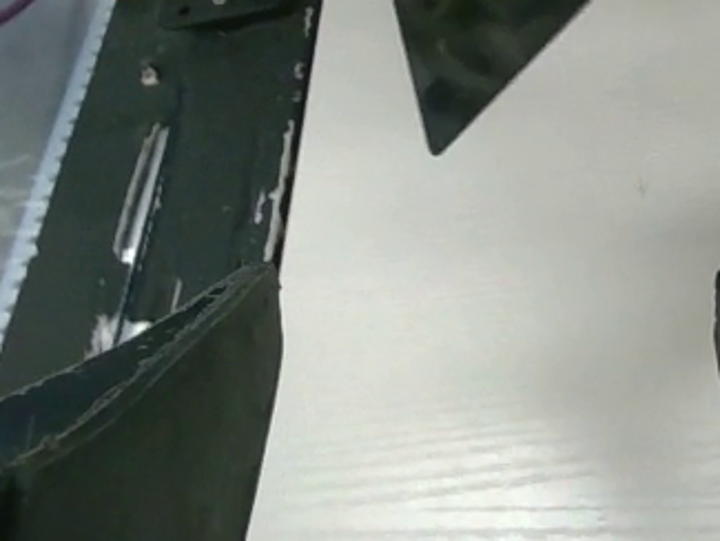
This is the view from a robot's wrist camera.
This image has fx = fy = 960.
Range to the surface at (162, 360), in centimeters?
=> 10.7
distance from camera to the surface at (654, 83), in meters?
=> 0.361
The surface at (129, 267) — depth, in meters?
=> 0.412
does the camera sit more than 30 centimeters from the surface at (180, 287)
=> yes
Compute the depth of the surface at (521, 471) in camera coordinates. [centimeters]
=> 30.7
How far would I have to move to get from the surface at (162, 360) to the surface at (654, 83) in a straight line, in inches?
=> 11.8
